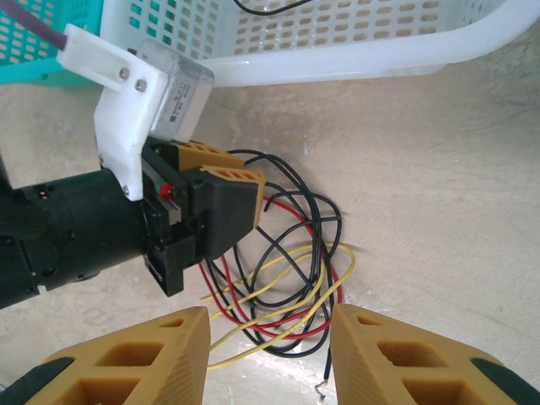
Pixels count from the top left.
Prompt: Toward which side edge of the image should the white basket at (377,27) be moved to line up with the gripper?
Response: left

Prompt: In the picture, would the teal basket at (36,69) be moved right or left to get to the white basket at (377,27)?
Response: right

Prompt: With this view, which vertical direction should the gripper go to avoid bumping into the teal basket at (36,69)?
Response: down

